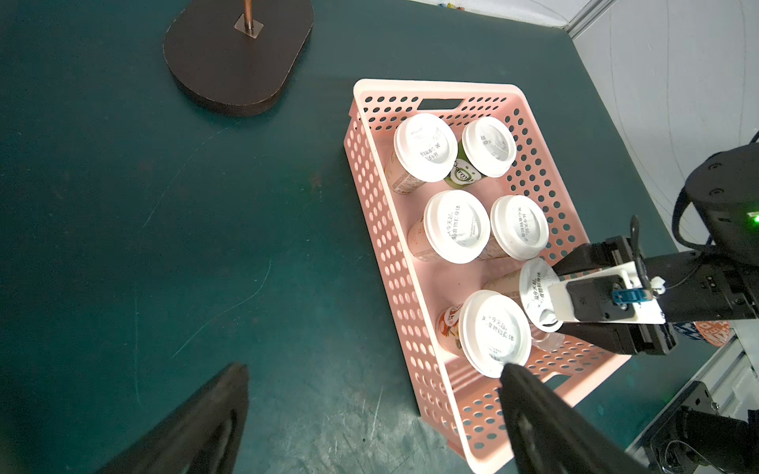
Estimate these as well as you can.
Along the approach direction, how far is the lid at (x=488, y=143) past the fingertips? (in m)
roughly 0.264 meters

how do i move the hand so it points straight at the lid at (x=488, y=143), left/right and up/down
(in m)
right 0.136 meters; up 0.030 meters

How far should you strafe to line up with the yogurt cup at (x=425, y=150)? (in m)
right 0.053 meters

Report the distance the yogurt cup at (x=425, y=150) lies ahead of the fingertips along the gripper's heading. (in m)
roughly 0.225 meters

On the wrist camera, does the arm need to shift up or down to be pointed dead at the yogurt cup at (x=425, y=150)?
up

